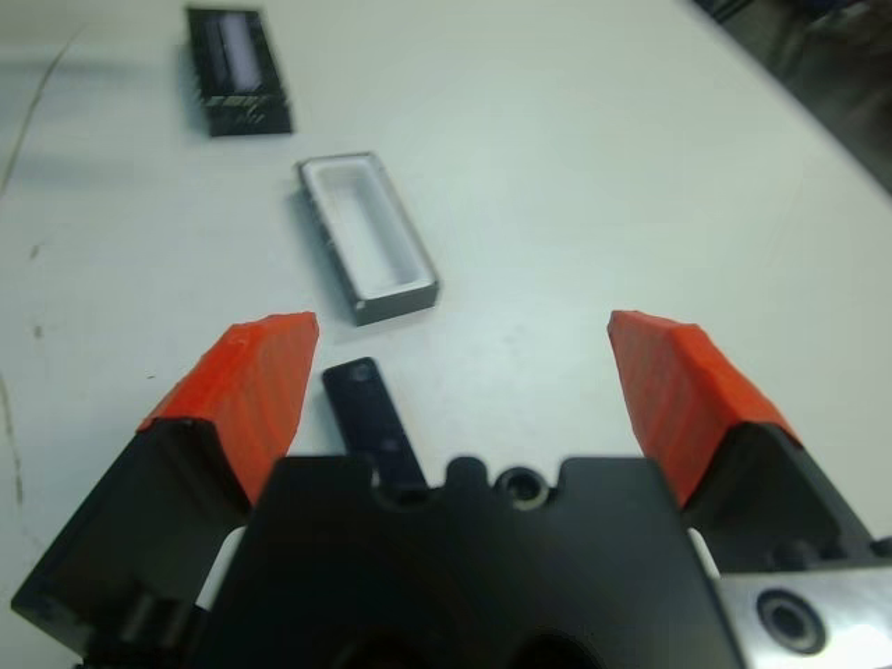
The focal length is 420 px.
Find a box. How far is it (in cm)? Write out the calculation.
Pixel: (367, 236)
Edge pixels: (329, 249), (408, 217)
Size in pixels = √((408 − 329)² + (249 − 217)²) = 85 px
Real size ≈ 4.8 cm
Distance = focal length × real size / size in pixels = 420 × 4.8 / 85 = 23.7 cm
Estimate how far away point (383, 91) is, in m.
0.313
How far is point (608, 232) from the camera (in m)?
0.297
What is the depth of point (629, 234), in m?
0.301
